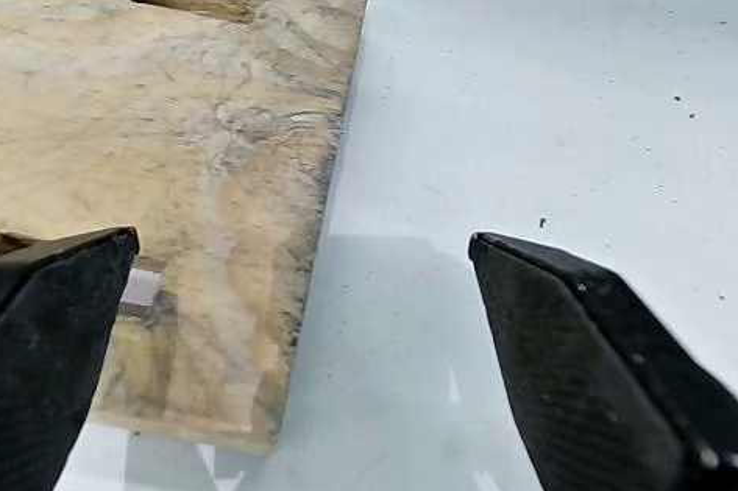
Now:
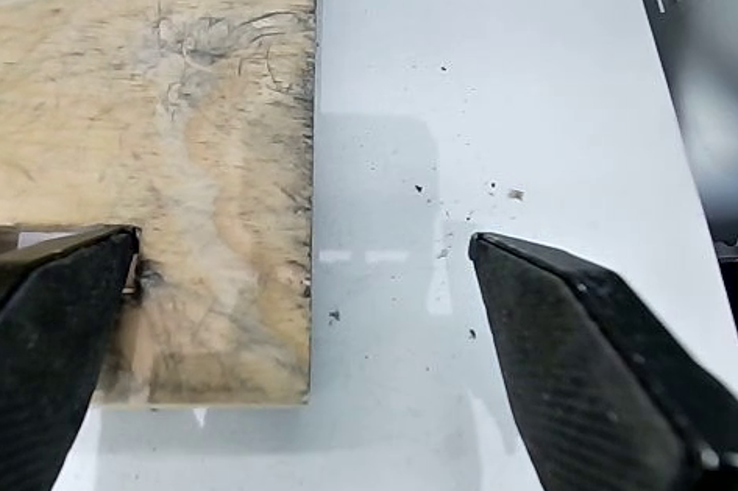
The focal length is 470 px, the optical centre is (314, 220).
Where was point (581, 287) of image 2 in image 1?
on the gripper
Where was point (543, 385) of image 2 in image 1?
on the gripper
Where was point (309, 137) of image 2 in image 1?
moved
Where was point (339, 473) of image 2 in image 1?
out of view
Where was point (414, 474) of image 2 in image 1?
out of view
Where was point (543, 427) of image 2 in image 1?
on the gripper
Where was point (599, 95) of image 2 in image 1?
out of view
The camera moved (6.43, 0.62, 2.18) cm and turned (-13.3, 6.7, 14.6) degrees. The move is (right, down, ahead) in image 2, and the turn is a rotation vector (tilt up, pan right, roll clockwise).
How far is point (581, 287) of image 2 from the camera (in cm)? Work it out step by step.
In image 1: it moves with the camera, so can't triangulate
Depth by eye ≈ 6.5 cm
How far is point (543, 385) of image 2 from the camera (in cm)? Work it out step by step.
In image 1: it moves with the camera, so can't triangulate
Depth by eye ≈ 7.2 cm
